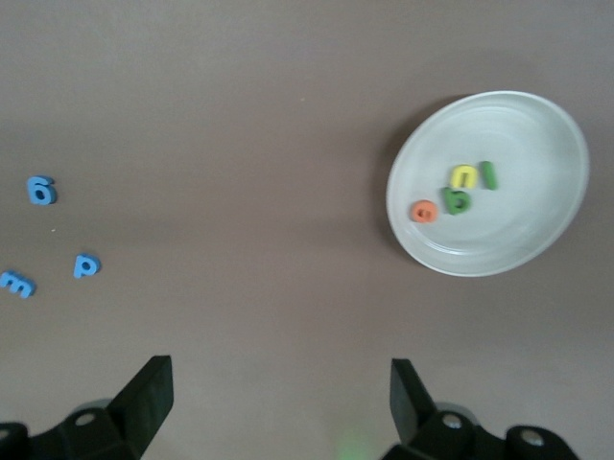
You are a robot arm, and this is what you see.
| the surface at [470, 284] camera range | 0.454 meters. |
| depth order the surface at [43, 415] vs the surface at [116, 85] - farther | The surface at [43, 415]. |
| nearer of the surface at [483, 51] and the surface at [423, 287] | The surface at [483, 51]. |
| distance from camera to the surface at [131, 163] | 0.401 meters. |
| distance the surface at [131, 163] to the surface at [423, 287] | 0.368 meters. |
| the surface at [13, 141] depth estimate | 0.393 meters. |
